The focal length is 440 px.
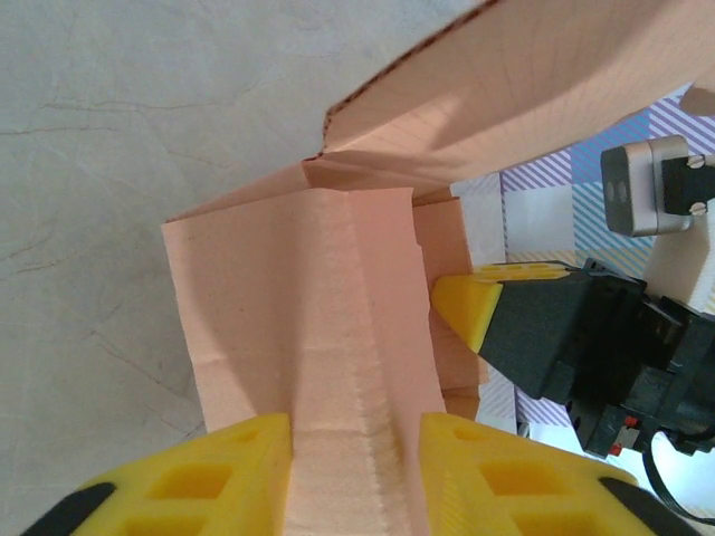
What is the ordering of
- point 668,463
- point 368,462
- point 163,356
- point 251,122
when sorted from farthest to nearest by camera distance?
point 668,463, point 251,122, point 163,356, point 368,462

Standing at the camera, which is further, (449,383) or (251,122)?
(449,383)

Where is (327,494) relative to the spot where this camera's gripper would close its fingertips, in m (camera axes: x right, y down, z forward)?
(-0.006, 0.013, 0.001)

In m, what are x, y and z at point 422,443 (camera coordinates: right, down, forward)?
(0.014, 0.035, 0.087)

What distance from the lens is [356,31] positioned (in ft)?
0.883

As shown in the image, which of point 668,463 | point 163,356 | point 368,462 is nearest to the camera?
point 368,462

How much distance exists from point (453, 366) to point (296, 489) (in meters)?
0.143

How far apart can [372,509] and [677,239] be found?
0.183m

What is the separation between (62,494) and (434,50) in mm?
150

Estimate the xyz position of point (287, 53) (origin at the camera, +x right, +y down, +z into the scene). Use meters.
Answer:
(-0.031, -0.106, 0.214)

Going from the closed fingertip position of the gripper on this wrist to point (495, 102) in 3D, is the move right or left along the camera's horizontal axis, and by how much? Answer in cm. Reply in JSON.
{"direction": "right", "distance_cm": 2.9}

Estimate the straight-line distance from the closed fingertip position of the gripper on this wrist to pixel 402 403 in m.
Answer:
0.014

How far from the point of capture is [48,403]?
123 millimetres

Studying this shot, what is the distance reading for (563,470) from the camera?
65mm

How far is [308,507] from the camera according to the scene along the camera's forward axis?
0.096m

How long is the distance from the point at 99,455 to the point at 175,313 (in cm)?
5.0

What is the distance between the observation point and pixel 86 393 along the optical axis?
0.132 m

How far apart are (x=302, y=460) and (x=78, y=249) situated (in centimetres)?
9.3

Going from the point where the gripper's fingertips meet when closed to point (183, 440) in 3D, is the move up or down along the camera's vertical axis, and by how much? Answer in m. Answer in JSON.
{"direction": "down", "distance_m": 0.028}

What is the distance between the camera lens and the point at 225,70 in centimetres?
18.1

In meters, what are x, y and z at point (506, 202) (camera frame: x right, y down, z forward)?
(0.222, -0.096, 0.626)

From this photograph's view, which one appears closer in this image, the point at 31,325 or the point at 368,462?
the point at 368,462

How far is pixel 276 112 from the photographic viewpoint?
0.207 m

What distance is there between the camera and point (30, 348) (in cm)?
12.0

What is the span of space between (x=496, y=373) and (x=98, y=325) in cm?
47.9

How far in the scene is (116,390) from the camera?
0.140 meters

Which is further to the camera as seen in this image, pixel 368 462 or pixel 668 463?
pixel 668 463
